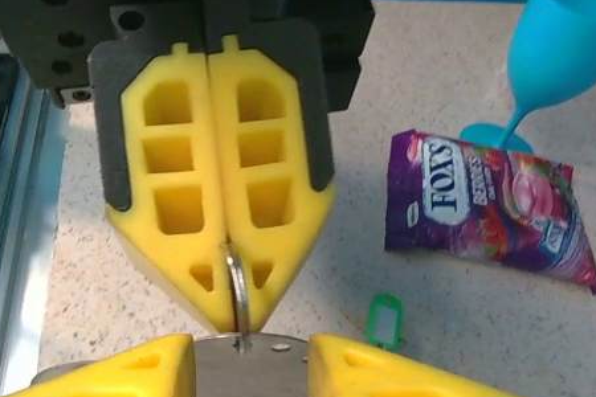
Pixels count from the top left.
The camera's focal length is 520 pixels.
- If the arm is centered on the blue goblet and needs to be centered on the green tag at <384, 319>, does it move right or left in the camera view?
= left
- Moving the center of a region of interest from the blue goblet over to the green tag at <384, 319>, is the horizontal move to the right or left?
= left
- If a vertical line through the gripper splits the frame and I delete the piece holding the purple snack packet at <488, 209>, is it the left or right piece that gets deleted?
= right
